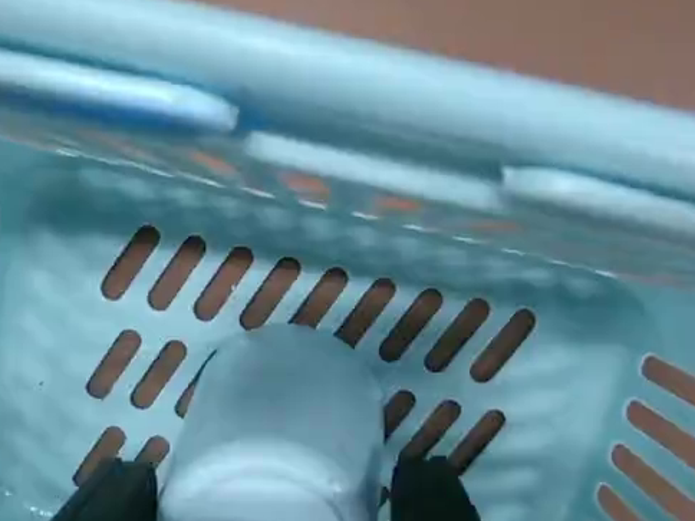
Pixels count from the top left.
Which sits further from the lens, the spot at pixel (x=88, y=216) or the spot at pixel (x=397, y=154)? -> The spot at pixel (x=88, y=216), I'd say.
Give the depth of the spot at pixel (x=455, y=300) relative to the camera. Answer in centimeters. -> Looks like 21.3 cm.
distance the spot at pixel (x=455, y=300) and the spot at pixel (x=328, y=292)
Answer in centimeters. -> Roughly 4.9 cm.
